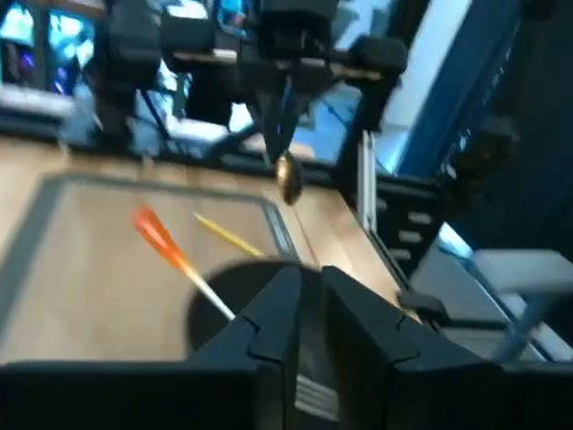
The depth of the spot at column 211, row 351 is 6.0cm.
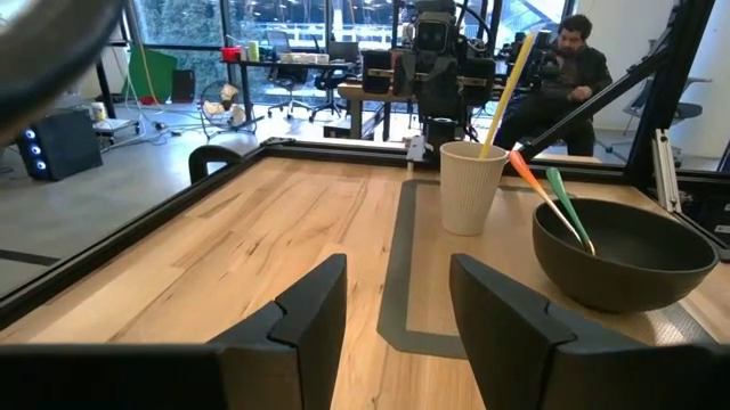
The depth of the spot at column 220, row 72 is 430.4cm.
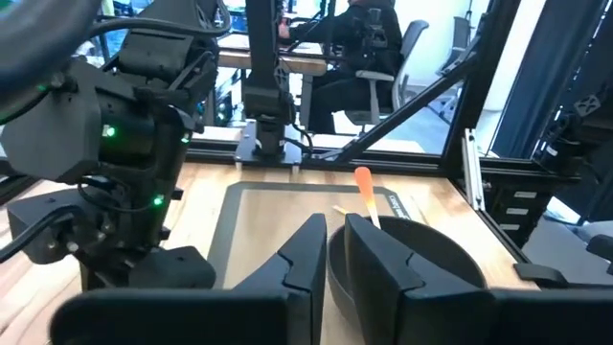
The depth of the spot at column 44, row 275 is 33.9cm.
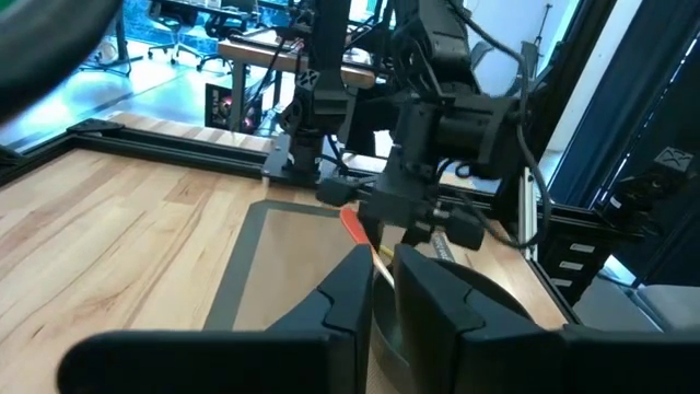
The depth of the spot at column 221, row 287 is 37.3cm.
